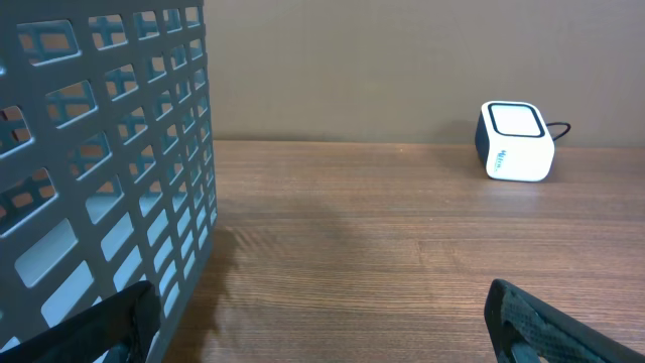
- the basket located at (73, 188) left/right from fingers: Left: 0.100 m
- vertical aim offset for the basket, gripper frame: Up: 0.012 m
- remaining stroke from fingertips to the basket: 0.046 m
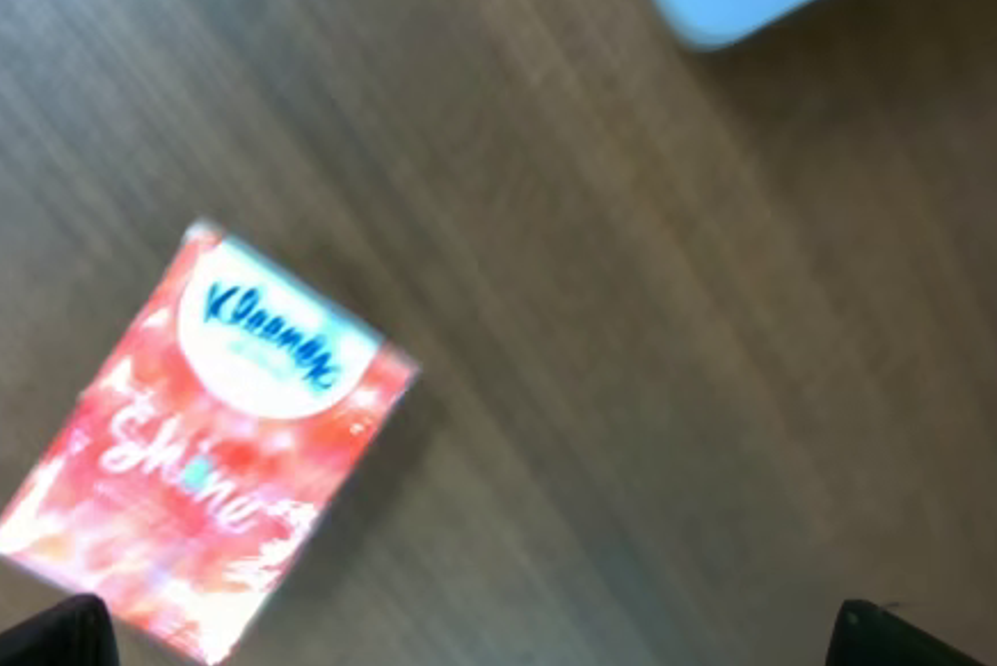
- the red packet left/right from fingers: Left: 0.045 m
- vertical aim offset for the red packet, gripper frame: Up: 0.005 m
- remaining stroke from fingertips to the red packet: 0.054 m
